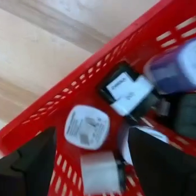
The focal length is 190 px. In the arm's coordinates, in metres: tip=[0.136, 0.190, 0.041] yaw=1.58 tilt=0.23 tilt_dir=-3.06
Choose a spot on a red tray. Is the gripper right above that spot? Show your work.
Red tray: pixel (36, 128)
Spot straight below the gripper: (91, 124)
Offset right in the picture ≈ -0.043 m
Offset up in the picture ≈ -0.008 m
Picture right, in the arm's axes = (cos(yaw), sin(yaw)) = (cos(1.58), sin(1.58)) = (-0.009, 1.000)
Picture up, in the arm's axes = (-sin(yaw), cos(yaw)) = (-1.000, -0.009)
Move = offset right × picture right + offset up × picture up = -0.043 × (-0.009, 1.000) + (-0.008) × (-1.000, -0.009) = (0.008, -0.043) m
Target = tip + move = (0.136, 0.190) + (0.008, -0.043) = (0.144, 0.147) m
Length of the move = √(0.008² + (-0.043)²) = 0.044 m
Lined up (within 0.02 m)? 0.044 ≥ 0.02, so no
